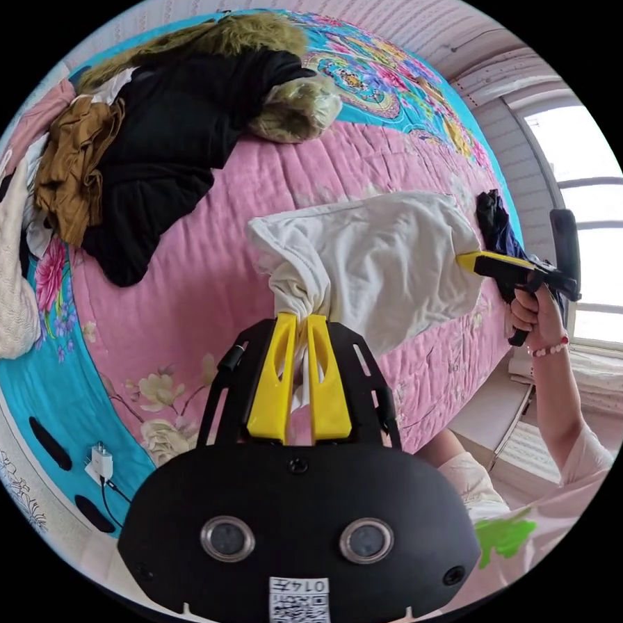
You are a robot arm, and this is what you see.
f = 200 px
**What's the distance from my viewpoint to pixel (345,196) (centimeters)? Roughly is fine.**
Around 35 cm

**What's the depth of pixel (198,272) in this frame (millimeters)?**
Around 272 mm

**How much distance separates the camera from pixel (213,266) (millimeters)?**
Around 280 mm

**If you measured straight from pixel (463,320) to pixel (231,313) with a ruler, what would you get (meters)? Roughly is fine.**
Around 0.68 m

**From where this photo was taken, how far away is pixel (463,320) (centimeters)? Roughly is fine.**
Around 54 cm

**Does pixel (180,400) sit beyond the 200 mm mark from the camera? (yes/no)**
Yes

